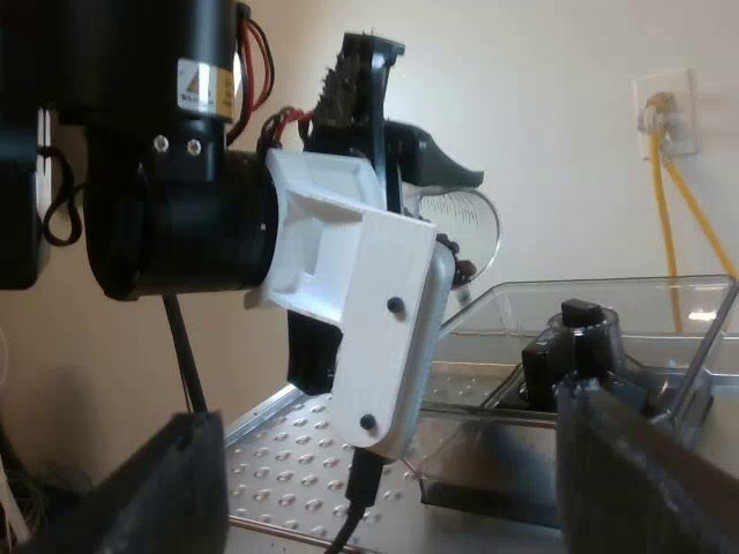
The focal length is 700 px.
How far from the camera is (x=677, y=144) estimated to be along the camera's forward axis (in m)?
1.012

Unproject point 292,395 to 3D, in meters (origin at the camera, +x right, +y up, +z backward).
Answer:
(-0.059, -0.072, -0.481)

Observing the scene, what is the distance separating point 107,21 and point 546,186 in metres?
0.978

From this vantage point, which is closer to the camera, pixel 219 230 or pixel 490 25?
pixel 219 230

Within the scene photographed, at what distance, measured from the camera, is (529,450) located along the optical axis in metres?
0.274

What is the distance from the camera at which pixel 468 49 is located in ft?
3.758

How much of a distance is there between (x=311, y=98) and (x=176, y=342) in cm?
52.3

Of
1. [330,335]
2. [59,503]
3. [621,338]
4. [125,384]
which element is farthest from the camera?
[59,503]

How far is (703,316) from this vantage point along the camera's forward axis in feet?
1.184

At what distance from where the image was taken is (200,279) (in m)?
0.259

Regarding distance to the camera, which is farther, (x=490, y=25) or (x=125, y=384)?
(x=125, y=384)

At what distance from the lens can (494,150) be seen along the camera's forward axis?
3.837 ft

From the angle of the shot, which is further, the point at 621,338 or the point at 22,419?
the point at 22,419

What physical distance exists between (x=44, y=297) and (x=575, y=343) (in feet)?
7.238

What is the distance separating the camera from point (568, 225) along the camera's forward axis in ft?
3.728

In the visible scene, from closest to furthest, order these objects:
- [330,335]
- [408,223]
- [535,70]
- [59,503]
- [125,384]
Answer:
1. [408,223]
2. [330,335]
3. [535,70]
4. [125,384]
5. [59,503]

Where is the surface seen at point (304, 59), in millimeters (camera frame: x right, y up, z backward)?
(-143, 436, -1339)

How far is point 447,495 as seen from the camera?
31.5 cm

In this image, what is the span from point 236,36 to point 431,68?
982mm

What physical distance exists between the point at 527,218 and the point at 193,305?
0.903 metres

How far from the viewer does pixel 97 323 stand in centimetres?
210.1

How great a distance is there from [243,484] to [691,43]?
890 millimetres

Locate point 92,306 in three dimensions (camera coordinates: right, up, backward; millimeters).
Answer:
(-844, -49, -2090)
